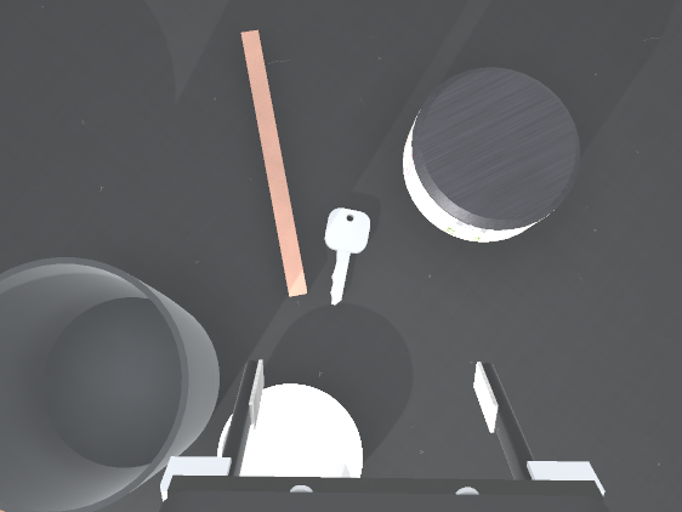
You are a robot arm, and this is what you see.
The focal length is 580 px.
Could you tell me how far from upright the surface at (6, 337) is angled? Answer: 1°
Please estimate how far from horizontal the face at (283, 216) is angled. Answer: 0°
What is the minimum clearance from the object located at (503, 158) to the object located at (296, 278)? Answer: 2.5 in
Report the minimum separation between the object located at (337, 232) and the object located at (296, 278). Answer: 0.5 in
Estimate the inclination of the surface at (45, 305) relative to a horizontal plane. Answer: 89°
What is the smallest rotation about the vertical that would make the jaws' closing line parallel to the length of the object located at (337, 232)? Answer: 80°
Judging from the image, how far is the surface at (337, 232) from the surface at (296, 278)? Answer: 1.3 in
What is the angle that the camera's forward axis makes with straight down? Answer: 12°
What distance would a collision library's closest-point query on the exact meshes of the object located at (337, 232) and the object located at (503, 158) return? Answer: 1.0 in
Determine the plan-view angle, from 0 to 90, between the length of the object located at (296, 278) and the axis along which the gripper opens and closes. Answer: 79°
